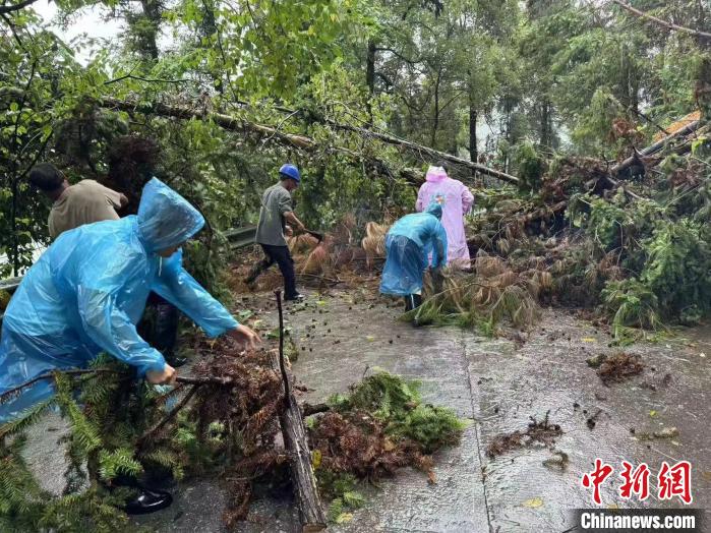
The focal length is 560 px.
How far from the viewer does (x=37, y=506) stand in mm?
2321

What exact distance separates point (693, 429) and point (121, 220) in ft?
12.8

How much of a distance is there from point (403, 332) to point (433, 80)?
56.2 feet

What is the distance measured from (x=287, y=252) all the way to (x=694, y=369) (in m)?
4.87

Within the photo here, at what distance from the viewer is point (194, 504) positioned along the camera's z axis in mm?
3116

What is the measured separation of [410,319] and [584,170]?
367cm

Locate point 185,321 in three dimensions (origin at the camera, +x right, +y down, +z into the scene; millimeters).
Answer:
(-1791, 584, 5881)

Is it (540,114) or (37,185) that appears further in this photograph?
(540,114)

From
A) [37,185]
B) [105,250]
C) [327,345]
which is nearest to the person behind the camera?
[105,250]

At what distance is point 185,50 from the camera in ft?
46.7

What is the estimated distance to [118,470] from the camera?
108 inches

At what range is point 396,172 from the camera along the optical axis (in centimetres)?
942

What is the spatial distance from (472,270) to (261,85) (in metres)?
3.77

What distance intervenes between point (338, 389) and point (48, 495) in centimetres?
254

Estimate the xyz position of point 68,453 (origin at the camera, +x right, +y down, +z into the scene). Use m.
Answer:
(-1.26, 0.82, 2.44)

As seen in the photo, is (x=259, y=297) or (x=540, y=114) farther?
(x=540, y=114)

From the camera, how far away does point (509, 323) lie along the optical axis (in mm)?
6338

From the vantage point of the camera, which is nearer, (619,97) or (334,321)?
(334,321)

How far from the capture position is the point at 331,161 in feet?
30.0

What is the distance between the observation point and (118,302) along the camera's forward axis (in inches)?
110

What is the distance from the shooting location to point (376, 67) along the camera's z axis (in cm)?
2180

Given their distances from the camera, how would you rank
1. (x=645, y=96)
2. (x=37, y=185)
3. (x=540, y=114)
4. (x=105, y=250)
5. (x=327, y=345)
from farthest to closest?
(x=540, y=114) → (x=645, y=96) → (x=327, y=345) → (x=37, y=185) → (x=105, y=250)

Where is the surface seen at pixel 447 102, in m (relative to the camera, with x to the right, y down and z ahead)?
(3.69, -6.63, 22.52)
